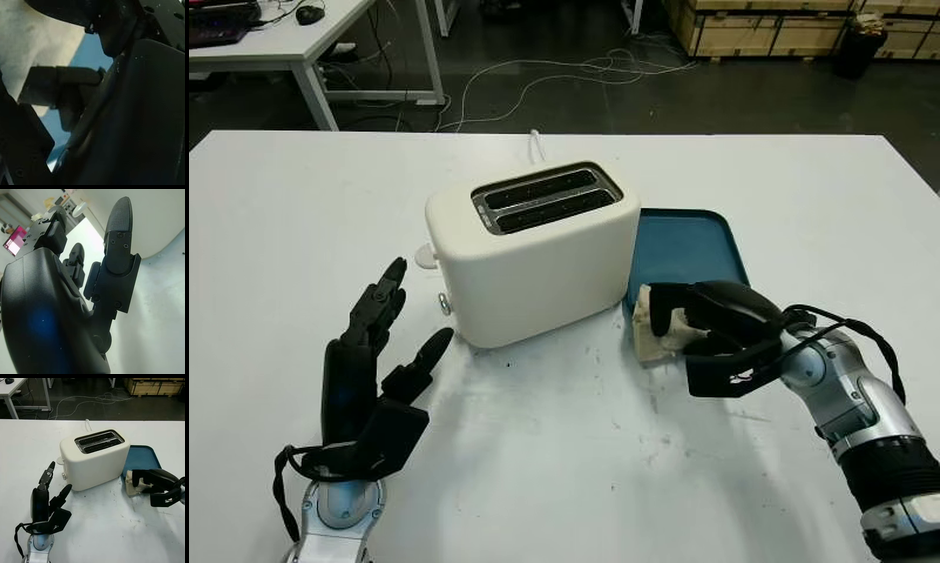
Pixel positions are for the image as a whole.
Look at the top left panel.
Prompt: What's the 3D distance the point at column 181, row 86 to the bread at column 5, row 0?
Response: About 9.3 centimetres

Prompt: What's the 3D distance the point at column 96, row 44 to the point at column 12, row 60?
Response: About 14.6 centimetres

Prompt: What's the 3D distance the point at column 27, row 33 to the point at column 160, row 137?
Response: About 8.9 centimetres

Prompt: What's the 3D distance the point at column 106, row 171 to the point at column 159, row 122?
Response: About 1.6 centimetres

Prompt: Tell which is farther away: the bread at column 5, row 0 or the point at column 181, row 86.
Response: The bread at column 5, row 0

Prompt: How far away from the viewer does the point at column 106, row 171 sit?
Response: About 5.3 centimetres

